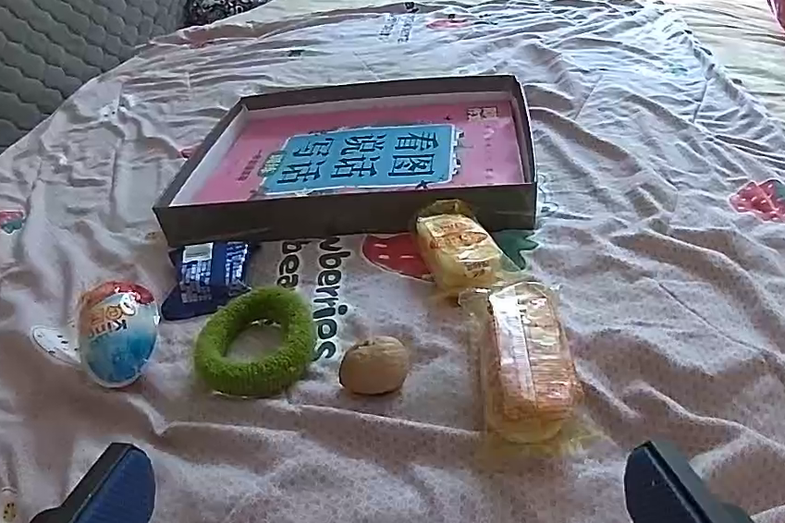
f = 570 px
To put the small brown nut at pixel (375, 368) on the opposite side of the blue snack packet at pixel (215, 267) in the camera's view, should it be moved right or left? left
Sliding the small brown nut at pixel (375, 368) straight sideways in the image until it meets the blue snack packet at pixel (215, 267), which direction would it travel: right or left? left
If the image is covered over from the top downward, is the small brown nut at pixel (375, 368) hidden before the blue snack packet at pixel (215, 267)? no
